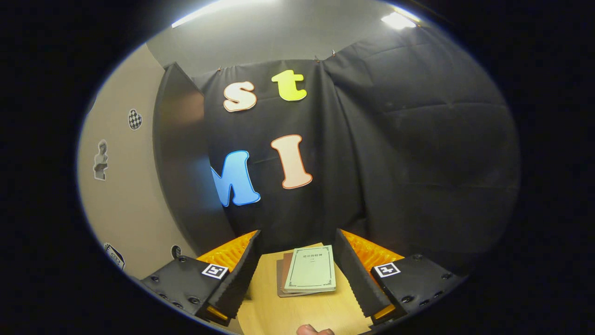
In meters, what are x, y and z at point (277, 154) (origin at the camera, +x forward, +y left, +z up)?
(0.780, 0.111, 0.102)

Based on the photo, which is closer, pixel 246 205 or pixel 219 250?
pixel 219 250

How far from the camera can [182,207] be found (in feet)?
0.907

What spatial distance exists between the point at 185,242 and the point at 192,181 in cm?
21.0

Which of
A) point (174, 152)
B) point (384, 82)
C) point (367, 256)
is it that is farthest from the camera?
point (384, 82)

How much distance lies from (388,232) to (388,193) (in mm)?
229

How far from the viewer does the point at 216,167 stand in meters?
0.698

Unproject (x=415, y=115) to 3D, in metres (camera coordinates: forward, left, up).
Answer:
(0.417, -0.469, 0.253)

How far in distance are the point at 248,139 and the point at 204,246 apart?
2.029ft

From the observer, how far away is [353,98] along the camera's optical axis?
2.267 feet

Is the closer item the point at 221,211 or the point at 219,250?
the point at 219,250

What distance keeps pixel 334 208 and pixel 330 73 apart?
3.259 ft

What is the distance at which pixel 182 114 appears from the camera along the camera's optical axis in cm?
33.0

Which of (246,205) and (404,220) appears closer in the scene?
(404,220)

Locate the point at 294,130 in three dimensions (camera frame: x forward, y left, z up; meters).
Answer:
(0.804, 0.023, 0.261)

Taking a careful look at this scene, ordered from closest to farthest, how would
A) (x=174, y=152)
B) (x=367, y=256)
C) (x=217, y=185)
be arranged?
(x=367, y=256) < (x=174, y=152) < (x=217, y=185)

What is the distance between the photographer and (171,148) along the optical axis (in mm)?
272

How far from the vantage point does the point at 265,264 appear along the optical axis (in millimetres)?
577

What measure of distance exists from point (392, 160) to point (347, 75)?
0.620 m

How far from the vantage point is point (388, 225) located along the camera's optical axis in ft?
1.892

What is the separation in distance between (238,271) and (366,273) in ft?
0.268

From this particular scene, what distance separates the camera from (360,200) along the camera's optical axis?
2.374ft

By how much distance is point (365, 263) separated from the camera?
0.077 meters
